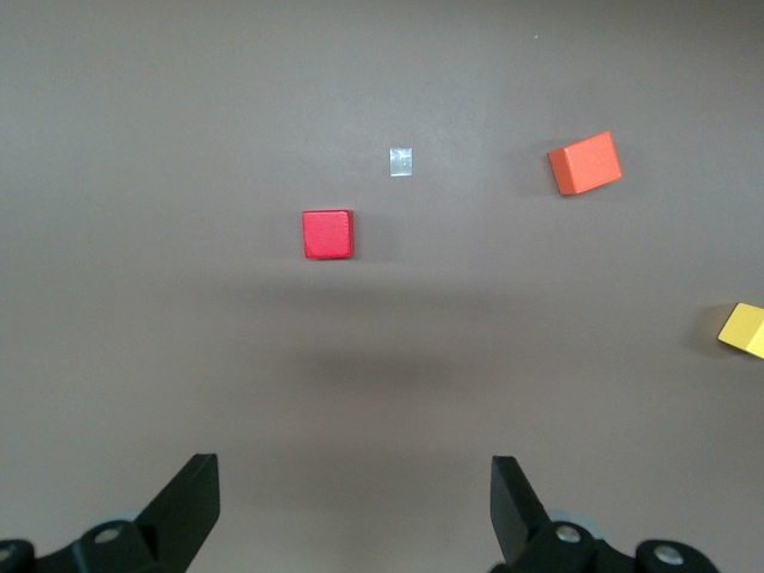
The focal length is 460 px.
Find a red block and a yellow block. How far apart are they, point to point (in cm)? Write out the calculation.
Red block: pixel (327, 229), depth ≈ 49.2 cm
Yellow block: pixel (741, 333), depth ≈ 52.7 cm
Difference across the image ≈ 48.5 cm
Depth difference = 52.7 − 49.2 = 3.5 cm
Distance = √(difference across the image² + depth difference²) = √(48.5² + 3.5²) = 48.6 cm
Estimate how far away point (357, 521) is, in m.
0.61
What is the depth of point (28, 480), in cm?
60.1
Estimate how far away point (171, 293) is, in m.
0.55
